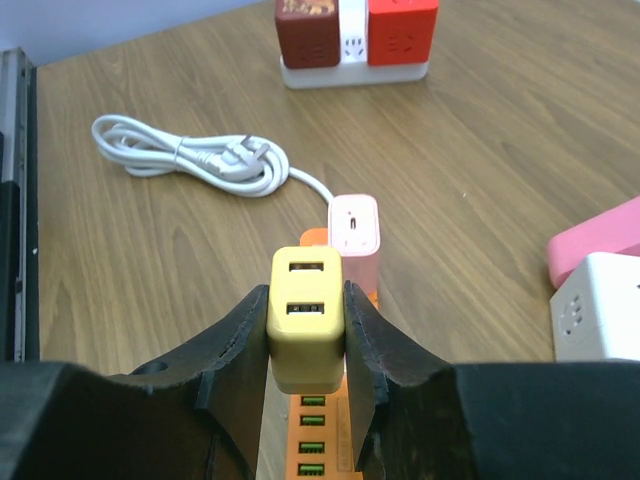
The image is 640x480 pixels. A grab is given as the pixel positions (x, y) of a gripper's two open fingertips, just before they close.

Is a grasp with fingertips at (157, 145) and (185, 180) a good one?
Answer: No

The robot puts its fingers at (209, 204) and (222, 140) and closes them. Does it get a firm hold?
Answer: Yes

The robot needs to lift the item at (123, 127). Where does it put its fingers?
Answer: [[148, 189], [194, 137]]

